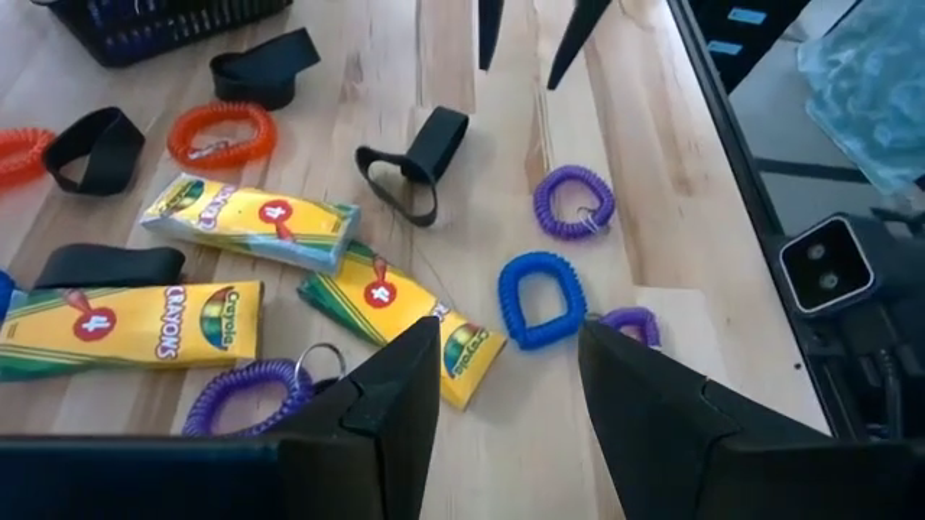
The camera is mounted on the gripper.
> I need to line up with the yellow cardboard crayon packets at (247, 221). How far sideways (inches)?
4.4 inches to the left
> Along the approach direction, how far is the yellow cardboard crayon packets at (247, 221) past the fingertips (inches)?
4.5 inches
